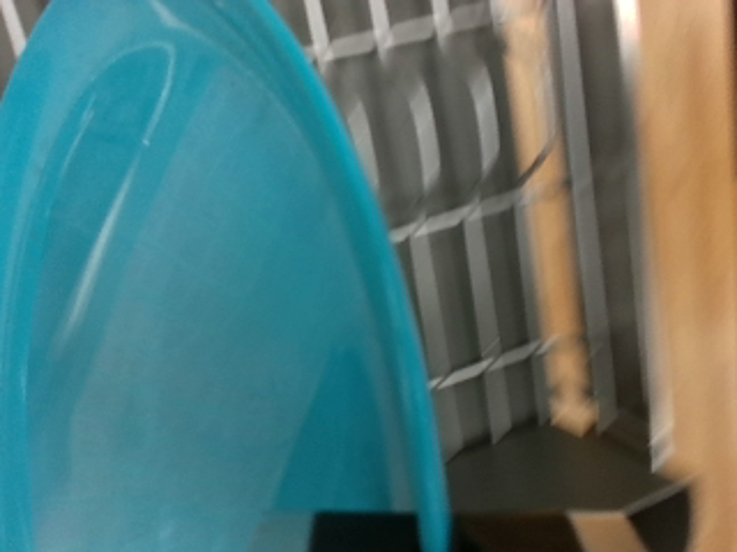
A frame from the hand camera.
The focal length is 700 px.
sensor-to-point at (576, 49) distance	35.9 centimetres
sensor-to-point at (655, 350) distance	38.8 centimetres
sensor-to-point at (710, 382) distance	50.7 centimetres
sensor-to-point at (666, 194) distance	46.7 centimetres
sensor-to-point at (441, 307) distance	38.8 centimetres
